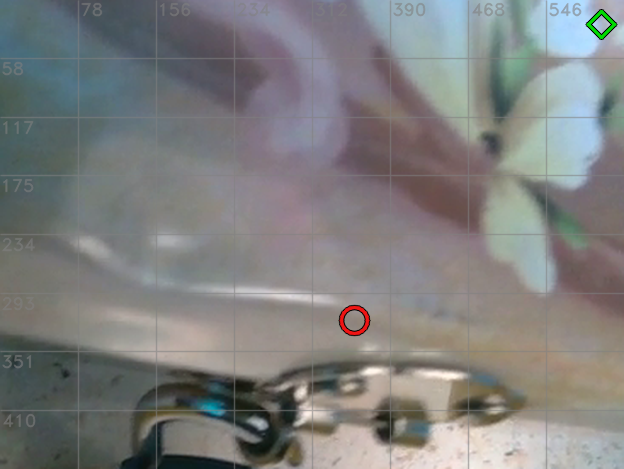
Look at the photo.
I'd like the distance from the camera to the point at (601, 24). Somewhere near 6.5 cm.
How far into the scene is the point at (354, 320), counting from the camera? The point at (354, 320) sits about 4.4 cm away.
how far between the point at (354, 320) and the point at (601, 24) 4.0 cm or so.
